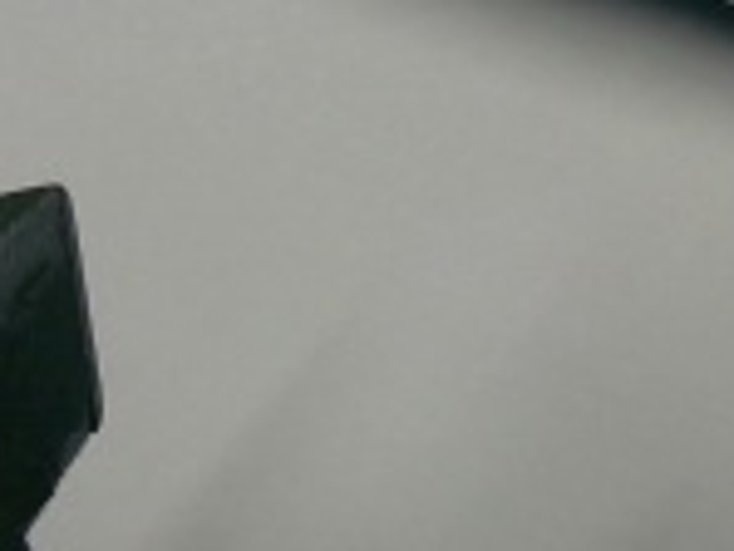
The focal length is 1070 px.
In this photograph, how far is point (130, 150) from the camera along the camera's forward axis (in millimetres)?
225

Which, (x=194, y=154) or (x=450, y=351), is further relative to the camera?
(x=194, y=154)

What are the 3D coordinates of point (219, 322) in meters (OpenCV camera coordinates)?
(-0.024, 0.008, 0.185)

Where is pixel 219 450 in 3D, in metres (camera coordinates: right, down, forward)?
(-0.022, 0.027, 0.167)

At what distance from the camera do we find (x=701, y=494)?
14.0 centimetres

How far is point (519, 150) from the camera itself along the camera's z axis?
19.6 centimetres

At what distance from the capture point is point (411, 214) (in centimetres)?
19.2

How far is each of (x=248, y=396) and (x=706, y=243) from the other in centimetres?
7.8

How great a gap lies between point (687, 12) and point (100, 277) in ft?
0.412

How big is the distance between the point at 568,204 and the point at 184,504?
0.080 metres

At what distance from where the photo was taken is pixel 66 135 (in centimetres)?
23.4

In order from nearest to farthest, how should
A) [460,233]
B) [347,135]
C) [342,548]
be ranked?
[342,548] < [460,233] < [347,135]

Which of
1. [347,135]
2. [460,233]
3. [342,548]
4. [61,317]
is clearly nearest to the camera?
[61,317]

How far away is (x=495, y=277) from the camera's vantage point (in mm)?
176

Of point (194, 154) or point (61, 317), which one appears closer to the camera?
point (61, 317)

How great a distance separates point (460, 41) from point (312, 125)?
36 millimetres

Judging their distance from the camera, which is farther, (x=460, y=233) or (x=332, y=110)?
(x=332, y=110)

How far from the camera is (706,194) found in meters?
0.177

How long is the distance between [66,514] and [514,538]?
0.068 meters

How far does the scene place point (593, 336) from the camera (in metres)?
0.163

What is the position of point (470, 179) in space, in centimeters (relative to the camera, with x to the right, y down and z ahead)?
(1.9, -1.7, 19.4)

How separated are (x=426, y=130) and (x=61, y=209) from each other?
0.119 metres

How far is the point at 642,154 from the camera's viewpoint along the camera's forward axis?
0.187 metres
